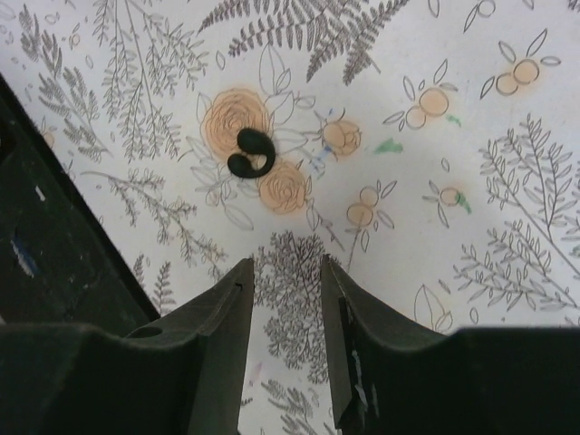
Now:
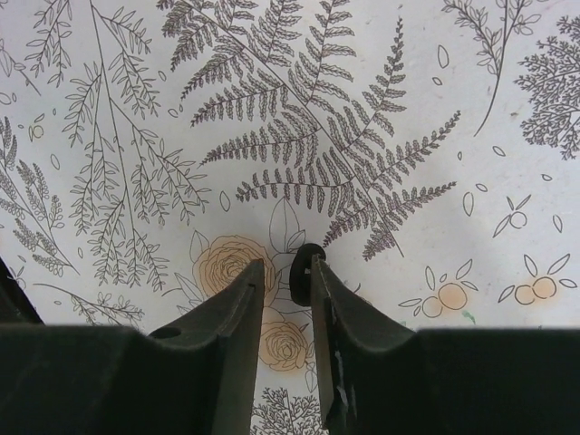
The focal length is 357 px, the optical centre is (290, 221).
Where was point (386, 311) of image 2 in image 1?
[372, 131]
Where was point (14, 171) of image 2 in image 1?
[61, 78]
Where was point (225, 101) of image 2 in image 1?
out of view
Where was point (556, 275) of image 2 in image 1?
[536, 55]
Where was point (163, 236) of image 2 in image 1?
[174, 105]
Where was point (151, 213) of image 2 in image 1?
[164, 87]
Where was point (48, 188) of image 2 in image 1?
[86, 85]
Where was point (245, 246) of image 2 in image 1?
[241, 96]
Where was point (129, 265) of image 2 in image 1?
[150, 139]
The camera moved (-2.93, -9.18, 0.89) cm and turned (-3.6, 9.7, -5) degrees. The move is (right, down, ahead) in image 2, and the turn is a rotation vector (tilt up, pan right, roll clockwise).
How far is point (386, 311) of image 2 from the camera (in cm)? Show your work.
Same point in image 1: (372, 131)
Lens distortion: small
Without the rotation = (372, 131) rotated by (3.6, -9.7, 5) degrees = (319, 114)
Shift in y = 114 - 311 = -197 px
Pixels from centre = 114 - 221 = -107 px
Depth = (focal length * move down - pixels from centre * move ahead) / shift = (357 * (-9.18) - (-107) * 0.89) / (-197) = (-3277.26 - (-95.23)) / (-197) = -3182.03 / (-197) = 16.2 cm
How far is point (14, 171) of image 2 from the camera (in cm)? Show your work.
Same point in image 1: (61, 78)
Lens distortion: small
Without the rotation = (61, 78) rotated by (3.6, -9.7, 5) degrees = (-28, 3)
Shift in y = 3 - 171 = -168 px
Pixels from centre = 3 - 221 = -218 px
Depth = (focal length * move down - pixels from centre * move ahead) / shift = (357 * (-9.18) - (-218) * 0.89) / (-168) = (-3277.26 - (-194.02)) / (-168) = -3083.24 / (-168) = 18.4 cm
